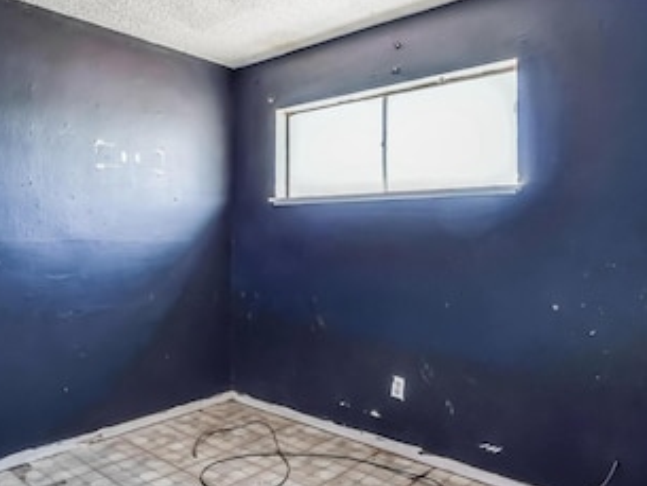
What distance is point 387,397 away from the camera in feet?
9.69

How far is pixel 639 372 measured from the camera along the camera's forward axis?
88.7 inches

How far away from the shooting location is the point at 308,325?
329 centimetres

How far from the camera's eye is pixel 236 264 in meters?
3.66

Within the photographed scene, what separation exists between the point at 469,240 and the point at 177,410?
2.07 m

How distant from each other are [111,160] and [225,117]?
3.27 ft

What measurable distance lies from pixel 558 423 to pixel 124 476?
199 centimetres

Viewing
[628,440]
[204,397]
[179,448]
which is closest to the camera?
[628,440]

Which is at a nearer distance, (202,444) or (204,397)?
(202,444)

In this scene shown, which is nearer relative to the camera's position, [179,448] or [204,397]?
[179,448]

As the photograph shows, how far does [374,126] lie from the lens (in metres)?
3.09

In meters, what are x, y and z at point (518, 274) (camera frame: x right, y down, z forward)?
(0.86, 0.14, 2.53)

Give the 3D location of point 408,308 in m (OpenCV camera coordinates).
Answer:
(0.42, 0.35, 2.87)

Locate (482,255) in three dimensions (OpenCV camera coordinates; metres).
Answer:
(0.73, 0.06, 2.63)

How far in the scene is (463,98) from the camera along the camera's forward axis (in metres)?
2.76

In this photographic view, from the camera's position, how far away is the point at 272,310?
11.4 ft

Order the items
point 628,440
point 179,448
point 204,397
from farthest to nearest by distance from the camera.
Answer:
point 204,397 > point 179,448 > point 628,440

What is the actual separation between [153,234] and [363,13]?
1766mm

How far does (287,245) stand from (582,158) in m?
1.71

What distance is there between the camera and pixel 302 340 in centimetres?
332

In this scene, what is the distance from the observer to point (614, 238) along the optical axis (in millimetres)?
2304

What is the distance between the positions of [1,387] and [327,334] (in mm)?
1797
